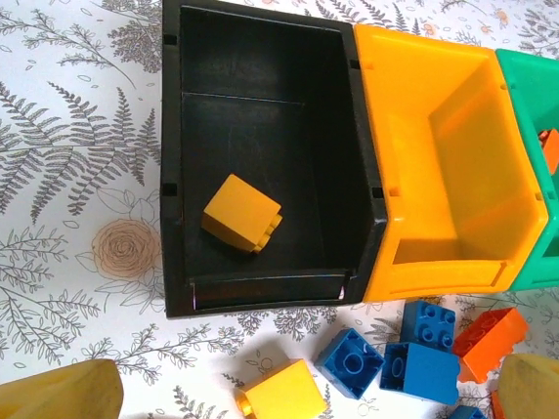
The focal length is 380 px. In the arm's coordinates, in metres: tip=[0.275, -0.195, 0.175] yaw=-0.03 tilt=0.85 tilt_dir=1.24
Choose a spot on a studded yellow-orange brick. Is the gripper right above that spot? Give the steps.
Studded yellow-orange brick: at (282, 400)
Where the gripper would land: (226, 375)
Offset right in the image ~ 0.028 m
Offset up in the image ~ -0.014 m
Image right, in the arm's axes = (cos(yaw), sin(yaw)) = (cos(-0.03), sin(-0.03)) = (1.000, -0.030)
Image up, in the arm's axes = (-sin(yaw), cos(yaw)) = (0.030, 1.000)
Move = offset right * image right + offset up * image up = 0.028 * (1.000, -0.030) + (-0.014) * (0.030, 1.000) = (0.028, -0.015) m
Target = tip + move = (0.275, -0.195) + (0.028, -0.015) = (0.303, -0.210) m
Length of the move = sqrt(0.028**2 + (-0.015)**2) = 0.032 m
Lined up (within 0.02 m)? 0.032 >= 0.02, so no
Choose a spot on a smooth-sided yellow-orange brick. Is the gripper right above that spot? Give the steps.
Smooth-sided yellow-orange brick: at (241, 215)
Where the gripper would land: (226, 375)
Offset right in the image ~ 0.000 m
Offset up in the image ~ 0.093 m
Image right, in the arm's axes = (cos(yaw), sin(yaw)) = (cos(-0.03), sin(-0.03)) = (1.000, -0.030)
Image up, in the arm's axes = (-sin(yaw), cos(yaw)) = (0.030, 1.000)
Move = offset right * image right + offset up * image up = 0.000 * (1.000, -0.030) + 0.093 * (0.030, 1.000) = (0.003, 0.093) m
Target = tip + move = (0.275, -0.195) + (0.003, 0.093) = (0.278, -0.102) m
Length of the move = sqrt(0.003**2 + 0.093**2) = 0.093 m
Lined up (within 0.02 m)? 0.093 >= 0.02, so no
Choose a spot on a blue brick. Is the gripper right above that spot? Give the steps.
Blue brick: at (350, 363)
Where the gripper would land: (226, 375)
Offset right in the image ~ 0.077 m
Offset up in the image ~ 0.005 m
Image right, in the arm's axes = (cos(yaw), sin(yaw)) = (cos(-0.03), sin(-0.03)) = (1.000, -0.030)
Image up, in the arm's axes = (-sin(yaw), cos(yaw)) = (0.030, 1.000)
Move = offset right * image right + offset up * image up = 0.077 * (1.000, -0.030) + 0.005 * (0.030, 1.000) = (0.077, 0.003) m
Target = tip + move = (0.275, -0.195) + (0.077, 0.003) = (0.352, -0.192) m
Length of the move = sqrt(0.077**2 + 0.003**2) = 0.077 m
Lined up (within 0.02 m)? 0.077 >= 0.02, so no
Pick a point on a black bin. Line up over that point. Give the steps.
Black bin: at (263, 93)
Where the gripper would land: (226, 375)
Offset right in the image ~ 0.015 m
Offset up in the image ~ 0.206 m
Image right, in the arm's axes = (cos(yaw), sin(yaw)) = (cos(-0.03), sin(-0.03)) = (1.000, -0.030)
Image up, in the arm's axes = (-sin(yaw), cos(yaw)) = (0.030, 1.000)
Move = offset right * image right + offset up * image up = 0.015 * (1.000, -0.030) + 0.206 * (0.030, 1.000) = (0.021, 0.206) m
Target = tip + move = (0.275, -0.195) + (0.021, 0.206) = (0.296, 0.011) m
Length of the move = sqrt(0.021**2 + 0.206**2) = 0.207 m
Already lined up (within 0.02 m)? 0.207 >= 0.02, so no
